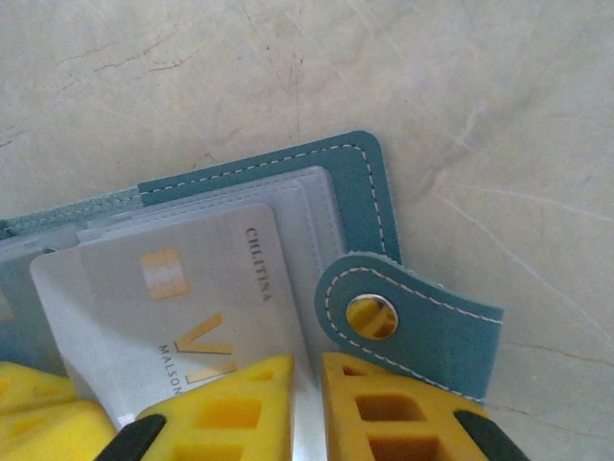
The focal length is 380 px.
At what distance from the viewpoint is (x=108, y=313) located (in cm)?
8.7

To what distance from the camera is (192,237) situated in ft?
0.284

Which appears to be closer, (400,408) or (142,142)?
(400,408)

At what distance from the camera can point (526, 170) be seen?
0.241ft

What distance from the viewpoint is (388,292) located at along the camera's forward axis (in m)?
0.077

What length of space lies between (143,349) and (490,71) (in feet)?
0.315

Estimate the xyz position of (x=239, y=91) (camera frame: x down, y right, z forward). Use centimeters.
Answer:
(-3.4, -1.5, 9.1)

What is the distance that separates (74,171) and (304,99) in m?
0.079

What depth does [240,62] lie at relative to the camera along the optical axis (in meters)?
0.089

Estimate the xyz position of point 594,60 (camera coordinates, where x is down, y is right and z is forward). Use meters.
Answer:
(-0.030, 0.051, 0.066)

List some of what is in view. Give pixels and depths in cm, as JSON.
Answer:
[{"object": "grey-white card", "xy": [164, 288], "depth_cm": 8.8}, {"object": "card holder", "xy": [355, 169], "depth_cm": 8.4}]

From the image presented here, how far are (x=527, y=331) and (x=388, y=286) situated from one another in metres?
0.033

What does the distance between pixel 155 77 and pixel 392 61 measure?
0.061m

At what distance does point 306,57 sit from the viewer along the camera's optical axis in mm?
83

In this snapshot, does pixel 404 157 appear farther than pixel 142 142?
No

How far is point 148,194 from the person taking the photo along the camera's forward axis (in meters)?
0.100

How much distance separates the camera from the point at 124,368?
0.293 feet
